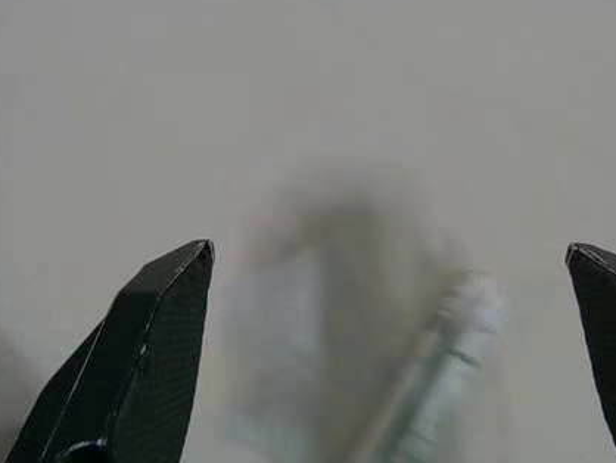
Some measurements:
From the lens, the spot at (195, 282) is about 0.10 meters away.
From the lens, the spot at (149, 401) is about 0.08 meters away.
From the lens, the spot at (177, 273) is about 0.09 meters away.
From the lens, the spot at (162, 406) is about 0.08 meters away.
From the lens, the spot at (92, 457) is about 0.07 meters away.
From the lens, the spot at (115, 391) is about 0.07 meters away.
